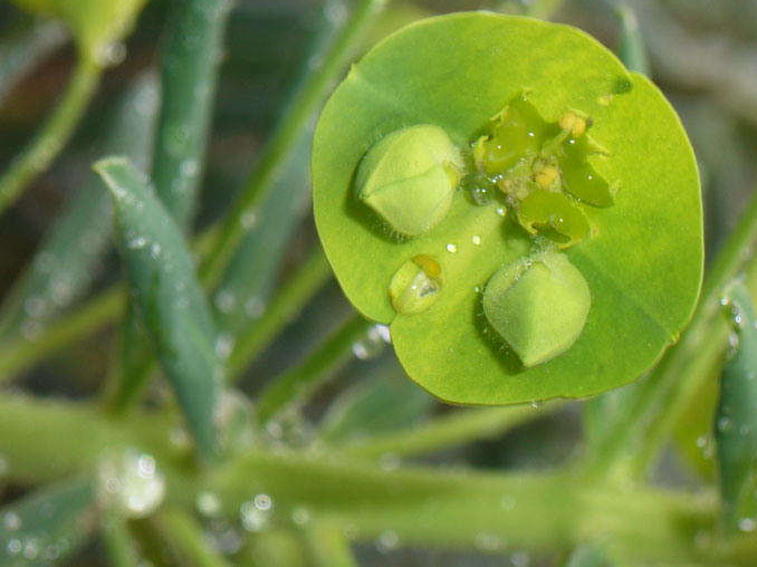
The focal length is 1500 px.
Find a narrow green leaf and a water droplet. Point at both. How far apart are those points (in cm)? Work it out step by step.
Narrow green leaf: at (168, 295), depth ≈ 5.6 cm
Water droplet: at (131, 483), depth ≈ 6.5 cm
Offset across the image ≈ 0.9 cm
Depth offset = 6.5 − 5.6 = 0.9 cm
Straight-line distance = √(offset across the image² + depth offset²) = √(0.9² + 0.9²) = 1.3 cm
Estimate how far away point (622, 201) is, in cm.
4.8
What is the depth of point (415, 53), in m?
0.047
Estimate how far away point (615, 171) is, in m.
0.048
